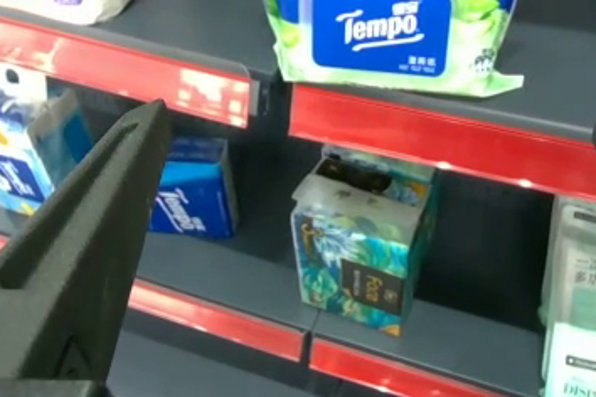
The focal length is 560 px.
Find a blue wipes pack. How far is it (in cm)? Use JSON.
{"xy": [386, 4], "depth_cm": 37.6}
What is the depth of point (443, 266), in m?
0.761
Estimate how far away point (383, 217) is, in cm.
57.9
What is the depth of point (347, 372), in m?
0.686
